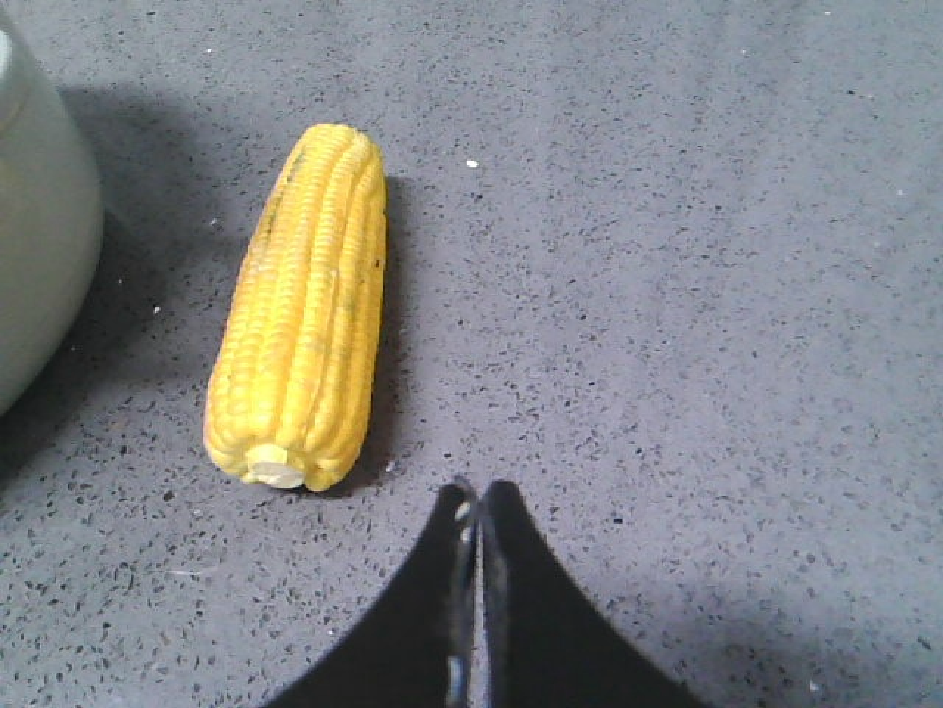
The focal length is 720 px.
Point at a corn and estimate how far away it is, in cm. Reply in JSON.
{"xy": [292, 372], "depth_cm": 21.6}
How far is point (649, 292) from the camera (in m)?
0.290
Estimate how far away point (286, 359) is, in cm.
21.7
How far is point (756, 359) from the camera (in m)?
0.268
